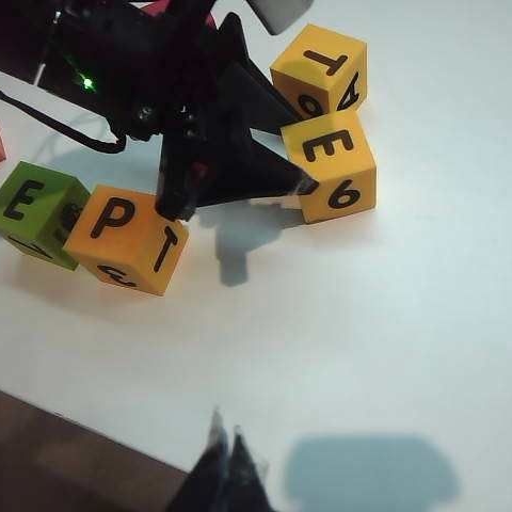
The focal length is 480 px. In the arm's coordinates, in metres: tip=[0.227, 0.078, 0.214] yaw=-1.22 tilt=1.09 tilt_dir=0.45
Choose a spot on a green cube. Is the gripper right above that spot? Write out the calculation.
Green cube: at (34, 210)
Going straight down, the gripper lands at: (319, 505)
Offset right in the picture ≈ -0.179 m
Offset up in the picture ≈ 0.167 m
Picture right, in the arm's axes = (cos(yaw), sin(yaw)) = (cos(-1.22), sin(-1.22)) = (0.344, -0.939)
Picture up, in the arm's axes = (-sin(yaw), cos(yaw)) = (0.939, 0.344)
Move = offset right × picture right + offset up × picture up = -0.179 × (0.344, -0.939) + 0.167 × (0.939, 0.344) = (0.095, 0.226) m
Goal = tip + move = (0.227, 0.078) + (0.095, 0.226) = (0.322, 0.304) m
Length of the move = √(0.095² + 0.226²) = 0.245 m
Lined up (within 0.02 m)? 0.245 ≥ 0.02, so no
